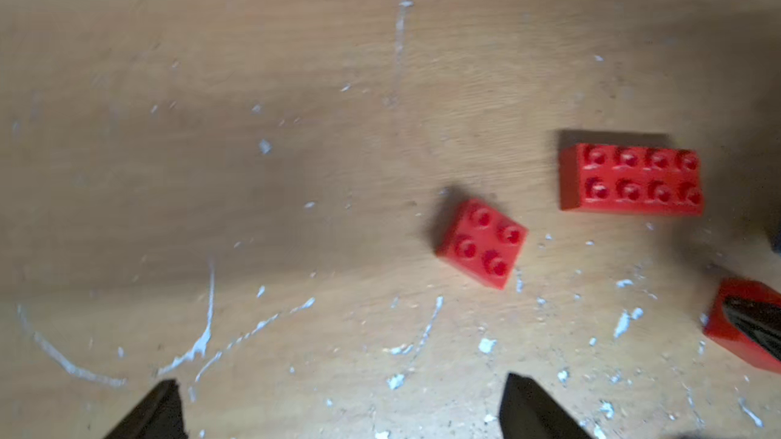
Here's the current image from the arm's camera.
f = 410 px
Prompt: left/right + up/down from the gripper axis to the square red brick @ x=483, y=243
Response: 2.9 inches right; 1.3 inches down

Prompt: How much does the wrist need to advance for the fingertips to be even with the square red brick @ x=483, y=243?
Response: about 3.9 inches

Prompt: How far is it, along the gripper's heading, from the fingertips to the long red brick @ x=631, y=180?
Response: about 4.7 inches

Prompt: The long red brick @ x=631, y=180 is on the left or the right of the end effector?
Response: right

